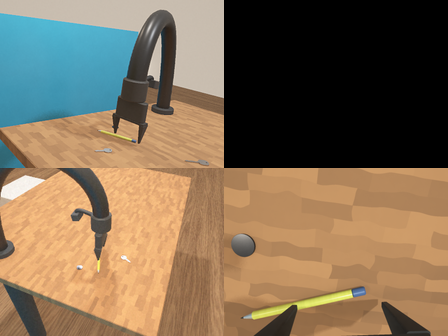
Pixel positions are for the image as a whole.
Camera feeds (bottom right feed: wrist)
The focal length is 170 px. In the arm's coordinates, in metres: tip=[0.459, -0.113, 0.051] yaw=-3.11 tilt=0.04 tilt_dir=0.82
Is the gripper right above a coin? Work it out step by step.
Coin: pixel (243, 245)
Spot straight below the gripper: (339, 300)
Error right in the picture ≈ -0.083 m
Error up in the picture ≈ 0.057 m
Picture right, in the arm's axes = (cos(yaw), sin(yaw)) = (cos(-3.11), sin(-3.11)) = (-1.000, -0.032)
Picture up, in the arm's axes = (-sin(yaw), cos(yaw)) = (0.032, -1.000)
Move = error right × picture right + error up × picture up = -0.083 × (-1.000, -0.032) + 0.057 × (0.032, -1.000) = (0.085, -0.054) m
Target = tip + move = (0.459, -0.113) + (0.085, -0.054) = (0.544, -0.167) m
Distance to move = √(0.085² + (-0.054)²) = 0.101 m
Lined up (within 0.02 m)? 0.101 ≥ 0.02, so no
